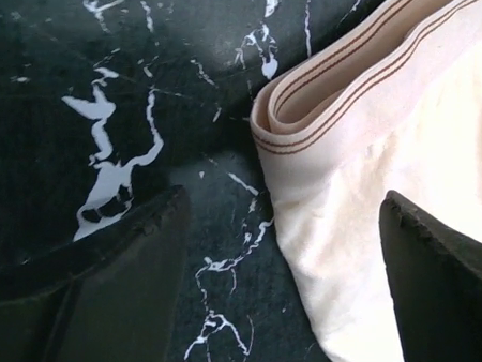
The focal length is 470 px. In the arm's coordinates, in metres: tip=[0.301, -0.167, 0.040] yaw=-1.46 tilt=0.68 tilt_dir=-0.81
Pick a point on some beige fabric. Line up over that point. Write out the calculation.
Beige fabric: at (417, 111)
Spot straight below the gripper: (263, 177)
Offset right in the image: about 0.072 m
Offset up in the image: about 0.007 m
Image right, in the arm's axes = (cos(yaw), sin(yaw)) = (cos(-1.46), sin(-1.46)) = (0.111, -0.994)
Image up, in the arm's axes = (-sin(yaw), cos(yaw)) = (0.994, 0.111)
Move = offset right * image right + offset up * image up = 0.072 * (0.111, -0.994) + 0.007 * (0.994, 0.111) = (0.015, -0.071) m
Target = tip + move = (0.301, -0.167) + (0.015, -0.071) = (0.316, -0.238) m
Distance to move = sqrt(0.015^2 + (-0.071)^2) = 0.073 m
Lined up to begin with (within 0.02 m)? 0.073 >= 0.02, so no
